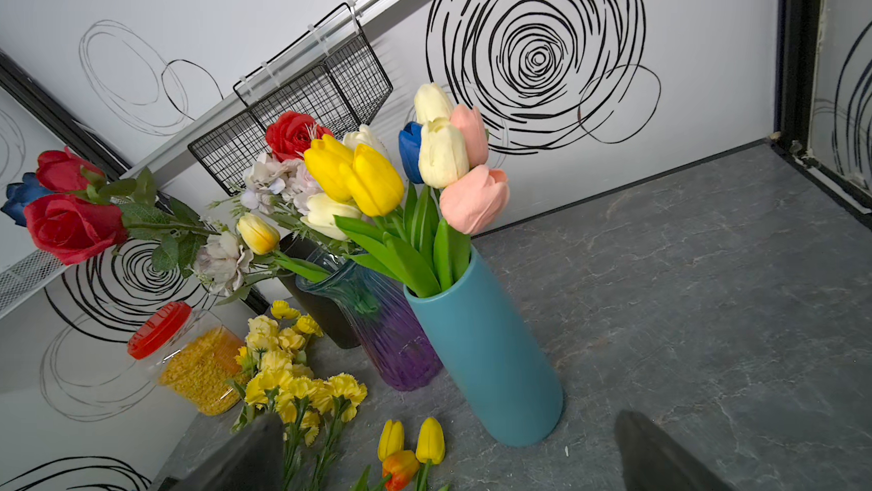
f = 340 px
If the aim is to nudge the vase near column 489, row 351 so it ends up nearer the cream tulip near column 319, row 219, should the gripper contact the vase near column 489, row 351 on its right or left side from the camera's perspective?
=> Right
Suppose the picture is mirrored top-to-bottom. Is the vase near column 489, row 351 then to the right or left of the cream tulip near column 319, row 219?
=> Right
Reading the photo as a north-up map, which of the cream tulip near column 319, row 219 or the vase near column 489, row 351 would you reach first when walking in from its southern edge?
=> The vase
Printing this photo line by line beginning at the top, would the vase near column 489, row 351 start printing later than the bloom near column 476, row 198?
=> Yes
